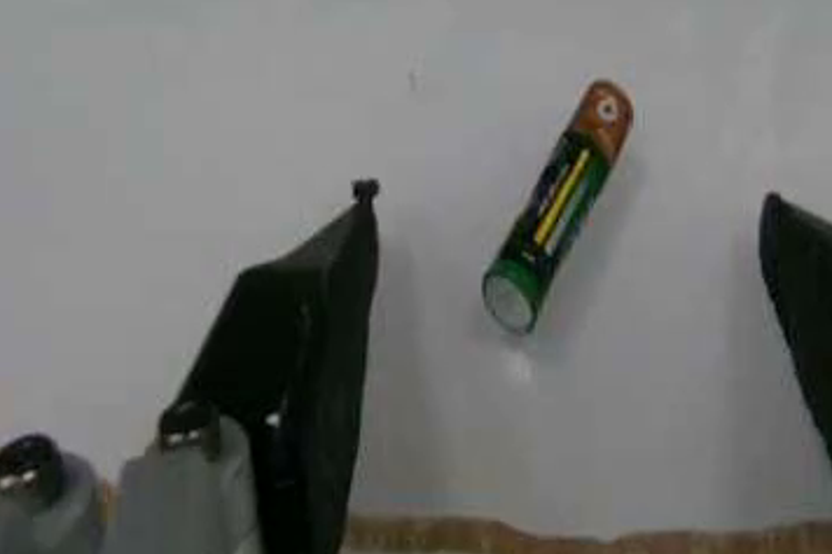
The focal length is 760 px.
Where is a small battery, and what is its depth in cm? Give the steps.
Pixel: (555, 234)
Edges: (498, 323), (616, 84)
Size in pixels = √((616 - 498)² + (323 - 84)²) = 267 px
Real size ≈ 4.1 cm
Depth = focal length × real size / size in pixels = 760 × 4.1 / 267 = 11.7 cm
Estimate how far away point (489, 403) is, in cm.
10.7
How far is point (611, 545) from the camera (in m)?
0.095
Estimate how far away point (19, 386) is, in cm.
11.1
